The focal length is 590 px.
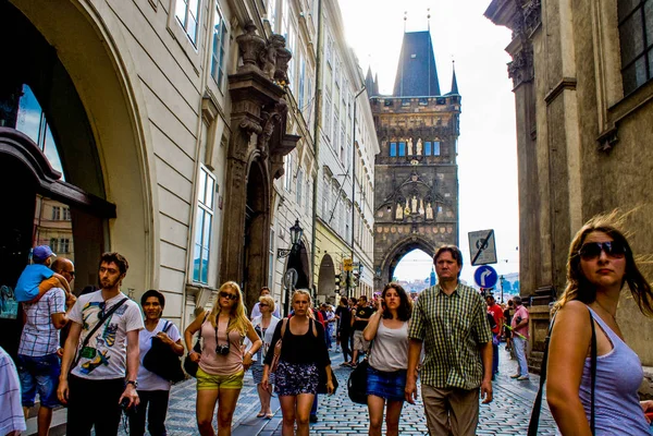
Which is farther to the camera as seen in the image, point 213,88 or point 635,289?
point 213,88

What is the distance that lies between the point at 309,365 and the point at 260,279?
410 inches

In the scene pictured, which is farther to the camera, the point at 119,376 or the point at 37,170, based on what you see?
the point at 37,170

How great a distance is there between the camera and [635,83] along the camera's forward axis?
9.66 meters

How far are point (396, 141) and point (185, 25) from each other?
59301mm

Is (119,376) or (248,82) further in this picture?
(248,82)

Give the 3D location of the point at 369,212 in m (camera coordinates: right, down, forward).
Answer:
(3.91, -0.54, 53.53)

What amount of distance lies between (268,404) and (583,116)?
787cm

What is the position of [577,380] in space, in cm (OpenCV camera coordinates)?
(80, 52, 188)

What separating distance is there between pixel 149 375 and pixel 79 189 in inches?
143

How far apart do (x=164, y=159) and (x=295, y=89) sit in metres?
12.4

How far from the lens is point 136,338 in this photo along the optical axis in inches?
170

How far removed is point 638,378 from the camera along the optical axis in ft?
6.44

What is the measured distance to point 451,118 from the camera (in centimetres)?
6844

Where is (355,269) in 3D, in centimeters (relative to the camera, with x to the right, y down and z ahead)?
(199, 357, 4069)

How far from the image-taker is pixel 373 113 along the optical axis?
6925 cm

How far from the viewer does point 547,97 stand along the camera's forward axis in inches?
493

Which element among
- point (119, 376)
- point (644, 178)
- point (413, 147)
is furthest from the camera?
point (413, 147)

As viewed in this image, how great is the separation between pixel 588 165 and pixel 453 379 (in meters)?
7.94

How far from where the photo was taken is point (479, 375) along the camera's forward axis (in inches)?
170

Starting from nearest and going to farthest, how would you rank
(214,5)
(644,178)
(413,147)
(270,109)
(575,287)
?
(575,287) < (644,178) < (214,5) < (270,109) < (413,147)

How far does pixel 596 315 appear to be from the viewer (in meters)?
2.02

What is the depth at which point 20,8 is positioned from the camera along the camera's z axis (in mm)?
6906
